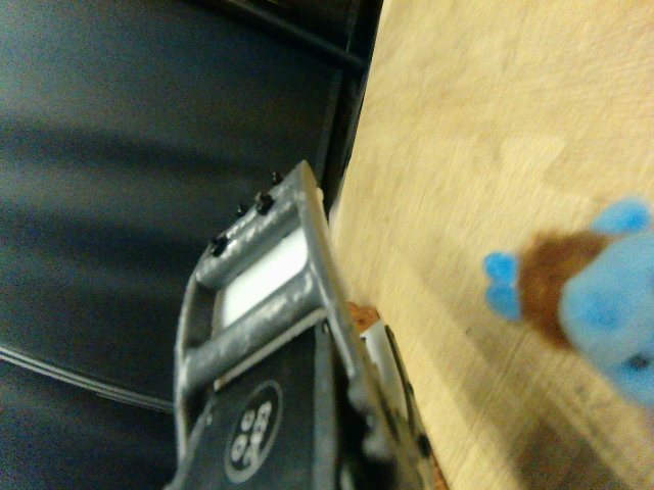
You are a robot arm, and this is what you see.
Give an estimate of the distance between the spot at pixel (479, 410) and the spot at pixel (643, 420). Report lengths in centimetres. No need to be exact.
7
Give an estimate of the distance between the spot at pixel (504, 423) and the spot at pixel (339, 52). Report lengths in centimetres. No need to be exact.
53
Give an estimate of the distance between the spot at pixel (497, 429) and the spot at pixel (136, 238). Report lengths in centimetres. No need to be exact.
57
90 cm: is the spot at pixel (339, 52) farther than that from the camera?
no
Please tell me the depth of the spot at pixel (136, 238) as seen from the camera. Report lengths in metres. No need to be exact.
0.53
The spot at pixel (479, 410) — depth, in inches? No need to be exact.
5
